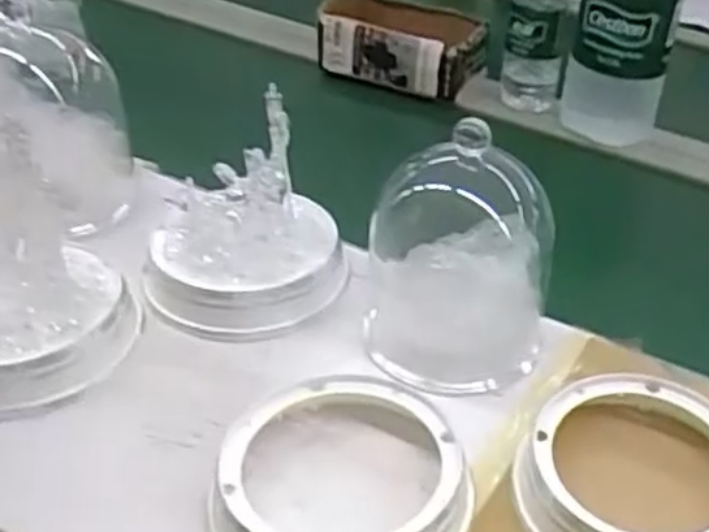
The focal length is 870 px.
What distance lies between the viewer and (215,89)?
124.6 cm

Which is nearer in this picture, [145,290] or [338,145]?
[145,290]

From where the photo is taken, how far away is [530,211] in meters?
0.596

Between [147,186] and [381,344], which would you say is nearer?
[381,344]

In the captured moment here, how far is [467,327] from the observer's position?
1.887ft

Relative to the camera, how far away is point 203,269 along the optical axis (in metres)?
0.658

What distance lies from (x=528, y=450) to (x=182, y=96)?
0.926 metres

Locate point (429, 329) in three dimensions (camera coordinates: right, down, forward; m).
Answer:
(0.052, 0.043, 0.594)

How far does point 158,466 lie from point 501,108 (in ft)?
1.797

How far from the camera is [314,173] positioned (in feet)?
3.601

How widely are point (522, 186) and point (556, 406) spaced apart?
15.2 centimetres

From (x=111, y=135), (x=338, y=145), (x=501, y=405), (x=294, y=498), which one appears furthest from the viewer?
(x=338, y=145)

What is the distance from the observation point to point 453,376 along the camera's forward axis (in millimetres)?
596

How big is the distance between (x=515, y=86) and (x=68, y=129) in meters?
0.443

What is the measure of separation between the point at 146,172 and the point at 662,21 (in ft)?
1.596

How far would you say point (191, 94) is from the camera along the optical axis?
1.288 m

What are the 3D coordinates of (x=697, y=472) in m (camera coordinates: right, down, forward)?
(0.217, 0.132, 0.526)

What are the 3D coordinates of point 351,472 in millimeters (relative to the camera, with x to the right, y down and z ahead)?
(0, 128, 547)

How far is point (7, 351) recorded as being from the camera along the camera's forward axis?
583 mm

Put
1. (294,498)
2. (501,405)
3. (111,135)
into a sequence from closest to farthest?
1. (294,498)
2. (501,405)
3. (111,135)

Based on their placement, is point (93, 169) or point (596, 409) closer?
point (596, 409)

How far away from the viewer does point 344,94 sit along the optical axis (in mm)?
1006
